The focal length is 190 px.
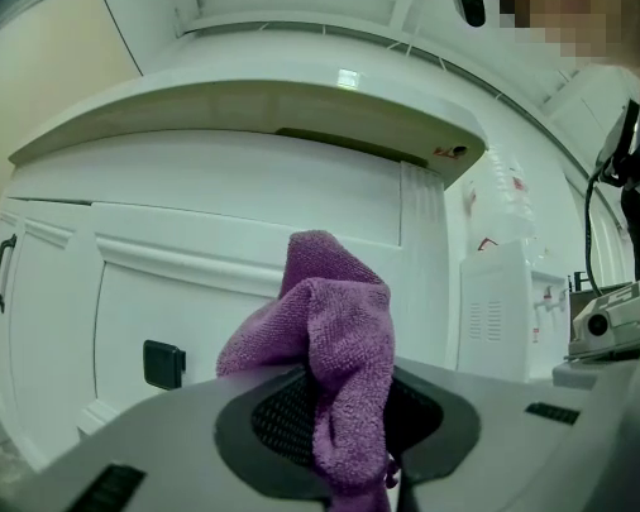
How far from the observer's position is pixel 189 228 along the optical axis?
0.404 feet

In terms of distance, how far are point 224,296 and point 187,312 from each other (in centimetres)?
3.0

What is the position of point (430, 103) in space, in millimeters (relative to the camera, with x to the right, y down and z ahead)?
(92, -136, 124)

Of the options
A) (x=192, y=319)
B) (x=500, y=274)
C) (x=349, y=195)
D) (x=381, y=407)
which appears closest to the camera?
(x=381, y=407)

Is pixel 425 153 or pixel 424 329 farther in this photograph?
pixel 425 153

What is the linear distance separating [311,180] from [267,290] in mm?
95

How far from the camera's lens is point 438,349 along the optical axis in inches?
4.83

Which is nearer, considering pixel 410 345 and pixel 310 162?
pixel 410 345

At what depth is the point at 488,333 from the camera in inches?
16.60

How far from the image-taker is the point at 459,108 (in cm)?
13.0

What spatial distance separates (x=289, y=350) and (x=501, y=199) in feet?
2.702

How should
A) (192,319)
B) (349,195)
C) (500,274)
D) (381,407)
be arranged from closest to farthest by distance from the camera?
(381,407) < (192,319) < (349,195) < (500,274)

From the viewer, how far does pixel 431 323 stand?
129 millimetres

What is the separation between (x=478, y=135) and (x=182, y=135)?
0.927 ft

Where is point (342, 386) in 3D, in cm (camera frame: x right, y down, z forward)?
(0.8, 5.6, 7.2)

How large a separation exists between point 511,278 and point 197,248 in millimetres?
683

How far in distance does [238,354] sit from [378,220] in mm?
134

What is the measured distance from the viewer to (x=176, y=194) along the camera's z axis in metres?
0.140

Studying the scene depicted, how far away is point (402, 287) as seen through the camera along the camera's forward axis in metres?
0.131

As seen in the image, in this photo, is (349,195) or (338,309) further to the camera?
(349,195)

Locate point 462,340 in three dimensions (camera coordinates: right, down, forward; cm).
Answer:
(48.6, 29.5, 51.6)

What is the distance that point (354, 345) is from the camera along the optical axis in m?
0.071

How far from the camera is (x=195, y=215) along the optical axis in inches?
4.95
